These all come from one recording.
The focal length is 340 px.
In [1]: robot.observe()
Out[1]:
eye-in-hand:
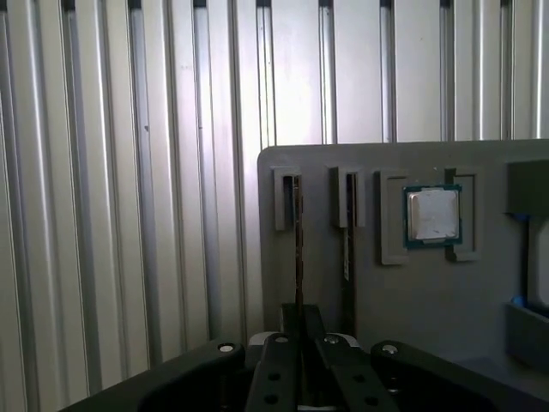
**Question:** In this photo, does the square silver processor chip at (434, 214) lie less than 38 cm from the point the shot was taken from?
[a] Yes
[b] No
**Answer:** [a] Yes

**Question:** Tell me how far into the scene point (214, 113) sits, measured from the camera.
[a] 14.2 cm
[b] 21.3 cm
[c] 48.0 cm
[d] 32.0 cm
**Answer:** [b] 21.3 cm

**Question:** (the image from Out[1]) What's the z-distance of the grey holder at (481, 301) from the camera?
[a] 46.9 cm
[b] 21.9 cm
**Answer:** [b] 21.9 cm

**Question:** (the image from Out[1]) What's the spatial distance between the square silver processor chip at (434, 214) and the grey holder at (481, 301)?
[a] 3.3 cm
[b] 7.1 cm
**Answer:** [b] 7.1 cm

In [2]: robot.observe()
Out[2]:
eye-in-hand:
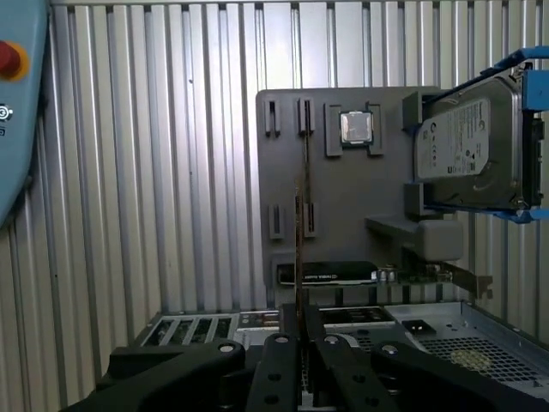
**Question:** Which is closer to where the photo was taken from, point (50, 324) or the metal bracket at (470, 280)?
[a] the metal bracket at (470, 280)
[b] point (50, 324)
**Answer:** [a] the metal bracket at (470, 280)

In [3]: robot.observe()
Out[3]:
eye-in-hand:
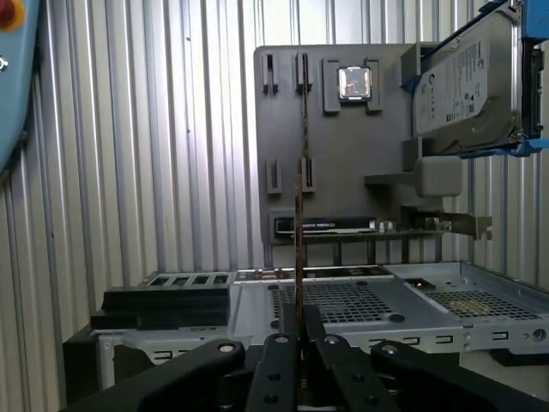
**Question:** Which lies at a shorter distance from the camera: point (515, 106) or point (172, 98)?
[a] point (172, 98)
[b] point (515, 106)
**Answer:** [b] point (515, 106)

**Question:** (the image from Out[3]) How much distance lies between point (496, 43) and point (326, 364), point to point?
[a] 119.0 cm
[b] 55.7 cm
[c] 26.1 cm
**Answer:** [c] 26.1 cm

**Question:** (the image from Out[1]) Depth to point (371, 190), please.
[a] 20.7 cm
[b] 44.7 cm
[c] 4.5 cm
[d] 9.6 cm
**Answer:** [a] 20.7 cm

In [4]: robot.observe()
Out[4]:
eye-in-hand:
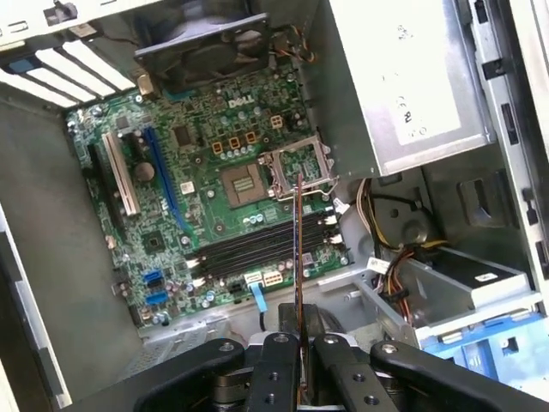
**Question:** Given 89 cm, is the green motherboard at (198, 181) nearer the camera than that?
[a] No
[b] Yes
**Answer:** [b] Yes

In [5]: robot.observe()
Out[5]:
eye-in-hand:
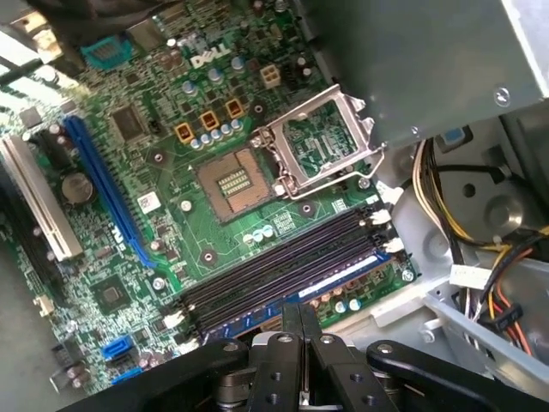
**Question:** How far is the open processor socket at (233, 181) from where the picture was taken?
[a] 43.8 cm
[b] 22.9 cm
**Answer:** [b] 22.9 cm

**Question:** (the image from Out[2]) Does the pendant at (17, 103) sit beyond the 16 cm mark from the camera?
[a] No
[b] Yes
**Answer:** [b] Yes

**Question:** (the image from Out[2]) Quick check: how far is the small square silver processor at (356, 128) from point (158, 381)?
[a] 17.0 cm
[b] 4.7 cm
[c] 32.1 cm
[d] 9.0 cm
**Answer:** [c] 32.1 cm

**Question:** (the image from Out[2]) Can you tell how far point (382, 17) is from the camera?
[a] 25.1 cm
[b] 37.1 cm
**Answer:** [b] 37.1 cm

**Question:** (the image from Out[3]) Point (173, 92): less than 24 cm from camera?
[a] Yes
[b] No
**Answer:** [b] No

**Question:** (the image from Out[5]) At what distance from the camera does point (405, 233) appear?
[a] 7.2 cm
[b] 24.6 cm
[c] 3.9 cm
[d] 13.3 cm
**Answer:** [b] 24.6 cm

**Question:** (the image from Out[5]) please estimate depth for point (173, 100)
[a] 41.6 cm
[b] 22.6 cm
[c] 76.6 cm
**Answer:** [b] 22.6 cm

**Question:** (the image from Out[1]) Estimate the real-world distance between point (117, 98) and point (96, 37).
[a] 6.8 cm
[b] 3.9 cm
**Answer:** [b] 3.9 cm

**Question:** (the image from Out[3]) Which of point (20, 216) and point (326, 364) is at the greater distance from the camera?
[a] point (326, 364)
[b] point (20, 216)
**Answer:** [b] point (20, 216)

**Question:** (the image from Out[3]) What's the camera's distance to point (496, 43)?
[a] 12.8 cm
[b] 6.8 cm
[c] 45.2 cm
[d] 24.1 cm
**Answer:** [d] 24.1 cm

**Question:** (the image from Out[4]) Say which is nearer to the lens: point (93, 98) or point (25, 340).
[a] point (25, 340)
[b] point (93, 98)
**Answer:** [a] point (25, 340)

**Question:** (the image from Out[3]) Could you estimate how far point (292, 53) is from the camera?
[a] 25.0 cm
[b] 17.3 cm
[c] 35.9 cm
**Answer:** [c] 35.9 cm

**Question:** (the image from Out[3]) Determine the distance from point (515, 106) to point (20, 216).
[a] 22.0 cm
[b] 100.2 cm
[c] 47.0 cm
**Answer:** [c] 47.0 cm

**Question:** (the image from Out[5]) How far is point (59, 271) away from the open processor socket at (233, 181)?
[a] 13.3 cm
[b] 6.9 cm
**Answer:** [a] 13.3 cm

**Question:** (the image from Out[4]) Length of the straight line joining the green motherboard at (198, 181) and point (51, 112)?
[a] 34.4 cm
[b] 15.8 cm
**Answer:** [b] 15.8 cm

